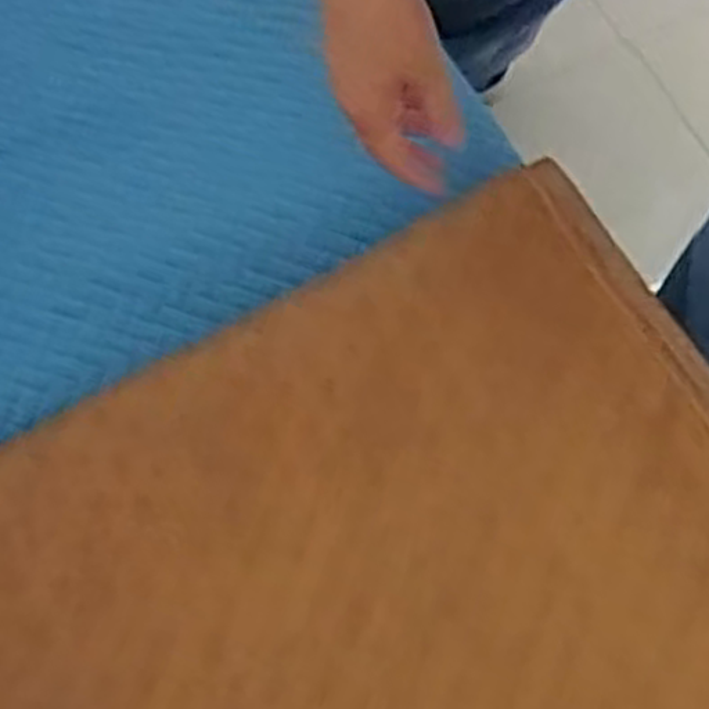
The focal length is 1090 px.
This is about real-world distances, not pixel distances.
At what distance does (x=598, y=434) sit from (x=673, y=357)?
70mm

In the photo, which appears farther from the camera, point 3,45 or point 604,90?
point 604,90

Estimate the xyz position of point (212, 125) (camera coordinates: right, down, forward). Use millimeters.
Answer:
(-119, -194, 911)

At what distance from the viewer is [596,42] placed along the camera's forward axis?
4.478 ft

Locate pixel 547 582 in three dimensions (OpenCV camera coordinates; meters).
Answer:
(0.120, 0.139, 0.681)

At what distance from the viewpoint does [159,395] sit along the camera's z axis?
2.465 feet

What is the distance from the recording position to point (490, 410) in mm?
717

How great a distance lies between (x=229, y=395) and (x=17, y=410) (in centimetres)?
17.3

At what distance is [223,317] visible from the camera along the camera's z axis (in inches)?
32.03

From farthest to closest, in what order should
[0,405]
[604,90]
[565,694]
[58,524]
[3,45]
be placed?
[604,90] → [3,45] → [0,405] → [58,524] → [565,694]

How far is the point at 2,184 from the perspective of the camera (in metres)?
0.921

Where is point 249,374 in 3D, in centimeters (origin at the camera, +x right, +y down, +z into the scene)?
(-7.0, 1.2, 74.2)

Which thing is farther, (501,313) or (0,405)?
(0,405)

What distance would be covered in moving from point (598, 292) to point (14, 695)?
452 mm

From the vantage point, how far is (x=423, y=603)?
0.687 metres

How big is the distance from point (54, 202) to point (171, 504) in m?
0.311

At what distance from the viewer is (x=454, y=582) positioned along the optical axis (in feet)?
2.258

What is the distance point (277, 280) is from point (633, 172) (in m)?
0.699

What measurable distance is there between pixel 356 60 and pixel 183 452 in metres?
0.299

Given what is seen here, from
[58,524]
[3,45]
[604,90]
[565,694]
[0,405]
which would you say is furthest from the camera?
[604,90]

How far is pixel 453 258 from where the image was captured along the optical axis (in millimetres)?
751

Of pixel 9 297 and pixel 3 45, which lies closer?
pixel 9 297

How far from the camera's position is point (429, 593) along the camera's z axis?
27.12 inches
